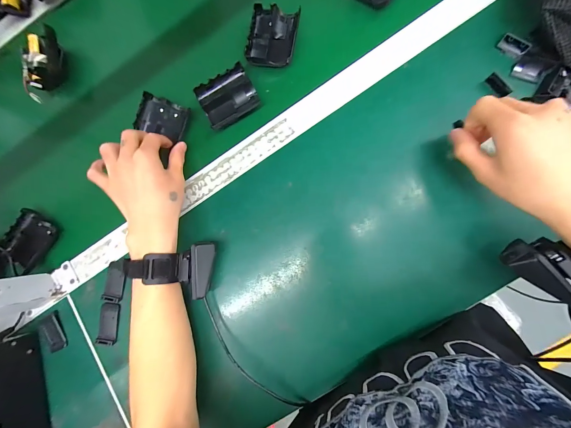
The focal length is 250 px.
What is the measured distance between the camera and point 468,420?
16.7 cm

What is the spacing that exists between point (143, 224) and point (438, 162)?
36.9cm

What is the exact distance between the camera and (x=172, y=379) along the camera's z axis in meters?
0.278

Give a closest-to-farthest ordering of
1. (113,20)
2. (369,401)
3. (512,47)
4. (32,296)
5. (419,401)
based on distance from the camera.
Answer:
(419,401), (369,401), (512,47), (32,296), (113,20)

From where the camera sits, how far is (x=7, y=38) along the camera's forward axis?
0.430 m

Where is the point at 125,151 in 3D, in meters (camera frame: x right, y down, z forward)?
(-0.190, -0.075, 0.300)

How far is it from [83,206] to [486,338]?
0.652 m

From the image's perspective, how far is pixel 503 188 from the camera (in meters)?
0.234

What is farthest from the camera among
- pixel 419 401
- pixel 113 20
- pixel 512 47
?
pixel 113 20

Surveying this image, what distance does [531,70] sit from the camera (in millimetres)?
306

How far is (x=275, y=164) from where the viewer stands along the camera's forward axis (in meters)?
0.353

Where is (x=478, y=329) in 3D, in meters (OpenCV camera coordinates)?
(0.211, 0.126, 0.275)

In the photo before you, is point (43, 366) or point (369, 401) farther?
point (43, 366)

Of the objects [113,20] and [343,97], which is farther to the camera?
[113,20]

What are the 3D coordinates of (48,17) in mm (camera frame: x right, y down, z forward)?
(-437, -365, 465)

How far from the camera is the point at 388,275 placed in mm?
342

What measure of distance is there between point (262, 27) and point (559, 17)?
346 mm

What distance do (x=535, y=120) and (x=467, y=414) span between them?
23.3 cm

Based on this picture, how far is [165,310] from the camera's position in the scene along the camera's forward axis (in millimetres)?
287

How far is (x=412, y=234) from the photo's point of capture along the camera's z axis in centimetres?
33.4

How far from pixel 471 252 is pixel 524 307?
582 millimetres

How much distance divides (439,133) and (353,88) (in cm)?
12.6

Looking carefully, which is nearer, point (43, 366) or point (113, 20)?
point (43, 366)
